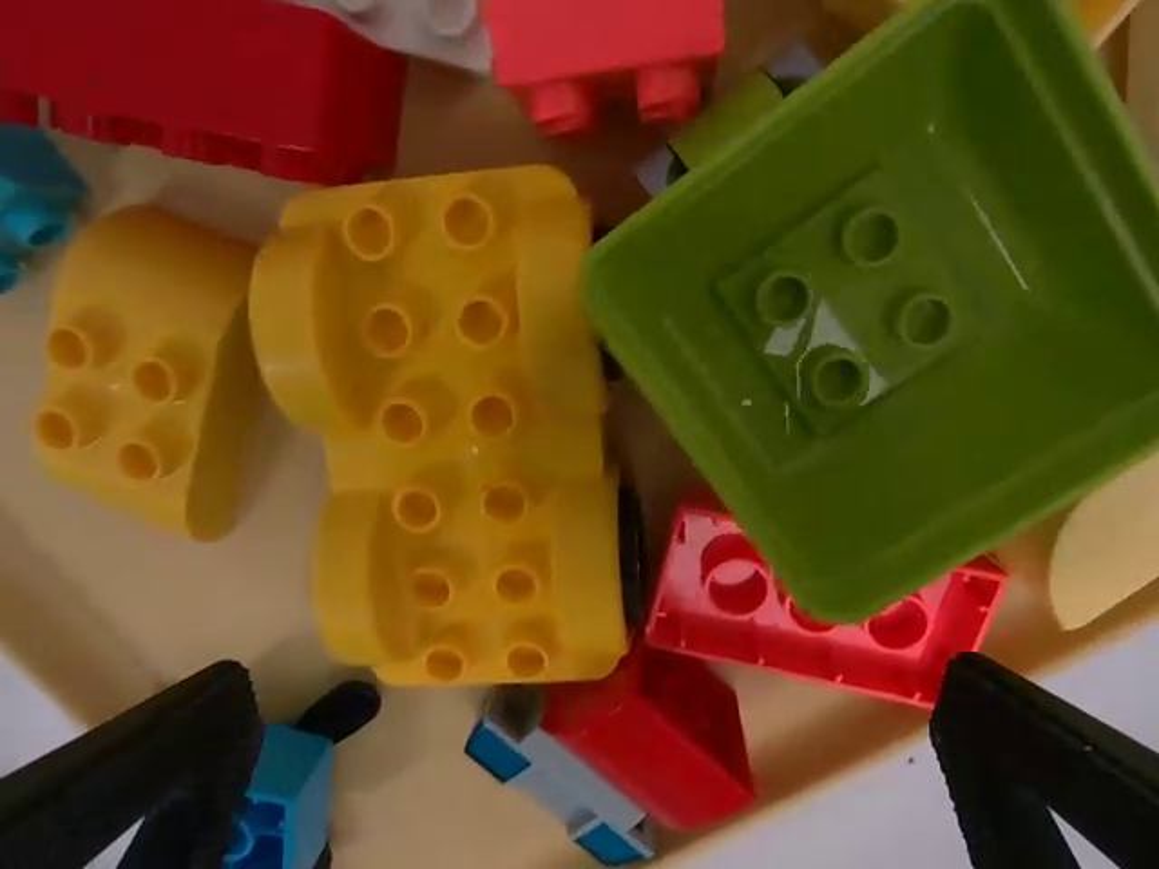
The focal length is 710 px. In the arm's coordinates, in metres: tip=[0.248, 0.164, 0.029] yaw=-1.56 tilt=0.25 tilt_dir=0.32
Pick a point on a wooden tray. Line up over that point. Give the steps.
Wooden tray: at (408, 752)
Going straight down, the gripper lands at: (612, 591)
Error right in the picture: about -0.053 m
Error up in the picture: about -0.058 m
Picture right, in the arm's axes = (cos(yaw), sin(yaw)) = (cos(-1.56), sin(-1.56)) = (0.011, -1.000)
Picture up, in the arm's axes = (-sin(yaw), cos(yaw)) = (1.000, 0.011)
Move = error right * picture right + error up * picture up = -0.053 * (0.011, -1.000) + (-0.058) * (1.000, 0.011) = (-0.059, 0.052) m
Target = tip + move = (0.248, 0.164) + (-0.059, 0.052) = (0.189, 0.216) m
Distance to move = sqrt((-0.059)^2 + 0.052^2) = 0.079 m
Lined up before the move (within 0.02 m)? 0.079 >= 0.02, so no
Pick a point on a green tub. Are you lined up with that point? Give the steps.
Green tub: at (842, 496)
Going straight down, the gripper lands at: (612, 591)
Error right in the picture: about 0.037 m
Error up in the picture: about 0.021 m
Picture right, in the arm's axes = (cos(yaw), sin(yaw)) = (cos(-1.56), sin(-1.56)) = (0.011, -1.000)
Picture up, in the arm's axes = (-sin(yaw), cos(yaw)) = (1.000, 0.011)
Move = error right * picture right + error up * picture up = 0.037 * (0.011, -1.000) + 0.021 * (1.000, 0.011) = (0.021, -0.037) m
Target = tip + move = (0.248, 0.164) + (0.021, -0.037) = (0.269, 0.127) m
Distance to move = sqrt(0.021^2 + (-0.037)^2) = 0.043 m
Lined up (within 0.02 m)? 0.043 >= 0.02, so no
